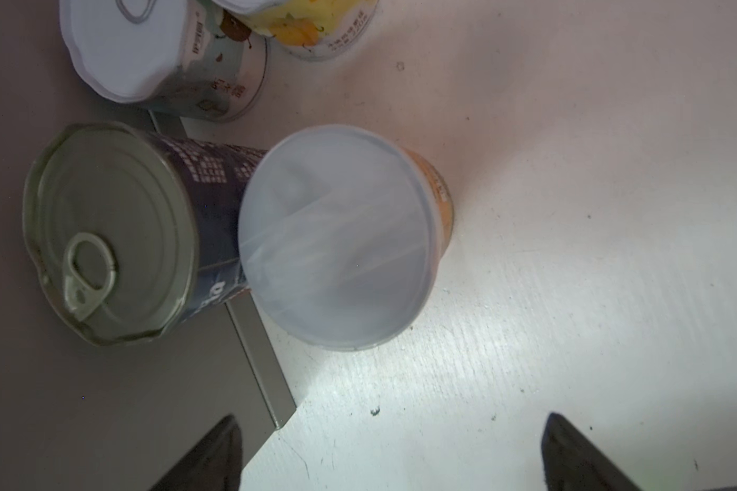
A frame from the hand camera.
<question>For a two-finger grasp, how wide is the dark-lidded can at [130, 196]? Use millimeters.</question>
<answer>77</answer>
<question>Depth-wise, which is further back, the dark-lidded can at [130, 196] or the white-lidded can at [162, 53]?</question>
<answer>white-lidded can</answer>
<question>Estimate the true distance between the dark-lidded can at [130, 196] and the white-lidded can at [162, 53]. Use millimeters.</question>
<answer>79</answer>
